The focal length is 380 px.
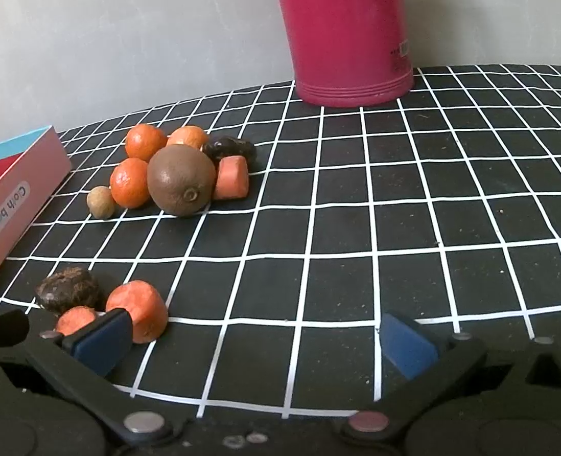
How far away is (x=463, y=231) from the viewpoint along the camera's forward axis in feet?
0.694

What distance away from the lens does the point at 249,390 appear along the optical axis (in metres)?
0.164

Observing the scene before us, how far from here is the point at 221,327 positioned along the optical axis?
0.195 m

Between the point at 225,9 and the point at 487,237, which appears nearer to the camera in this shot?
the point at 487,237

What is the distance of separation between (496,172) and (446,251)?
9.5 centimetres

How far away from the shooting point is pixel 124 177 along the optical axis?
0.280 metres

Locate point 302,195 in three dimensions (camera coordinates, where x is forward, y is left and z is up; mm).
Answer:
(269, -16, 23)

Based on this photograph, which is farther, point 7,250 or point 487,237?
point 7,250

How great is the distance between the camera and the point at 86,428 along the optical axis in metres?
0.049

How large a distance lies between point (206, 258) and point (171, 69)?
36.7cm

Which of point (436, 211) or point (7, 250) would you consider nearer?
point (436, 211)

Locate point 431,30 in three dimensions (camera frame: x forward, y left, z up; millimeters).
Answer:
(402, -193, 244)

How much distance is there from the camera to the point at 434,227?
220 millimetres

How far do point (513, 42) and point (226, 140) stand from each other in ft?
1.335

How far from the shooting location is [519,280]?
0.176 meters

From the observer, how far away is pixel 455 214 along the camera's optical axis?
0.223 m

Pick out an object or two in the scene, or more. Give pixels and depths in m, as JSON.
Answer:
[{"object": "dark fruit", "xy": [229, 148], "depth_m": 0.279}, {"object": "white grid", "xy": [420, 208], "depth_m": 0.234}]

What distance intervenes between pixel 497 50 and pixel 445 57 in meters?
0.078
